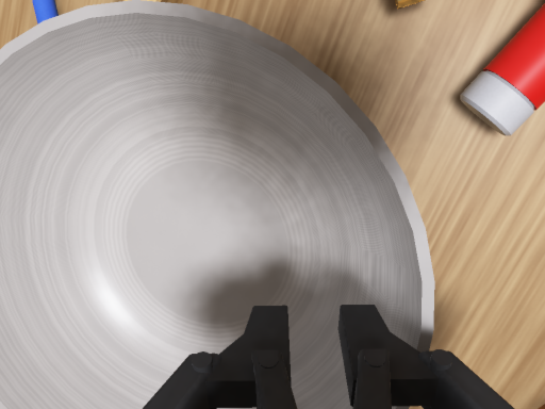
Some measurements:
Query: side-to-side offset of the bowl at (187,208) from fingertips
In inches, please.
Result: I'd say 1.7 in left.
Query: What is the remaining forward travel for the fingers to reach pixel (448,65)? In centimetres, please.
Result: Roughly 5.5 cm ahead of the tips.
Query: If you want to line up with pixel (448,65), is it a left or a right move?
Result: I'd say right.
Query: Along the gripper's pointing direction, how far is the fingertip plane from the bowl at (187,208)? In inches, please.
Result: Estimated 2.2 in.
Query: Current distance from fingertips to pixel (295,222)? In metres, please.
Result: Around 0.046 m to pixel (295,222).
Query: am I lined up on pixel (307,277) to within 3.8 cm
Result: yes
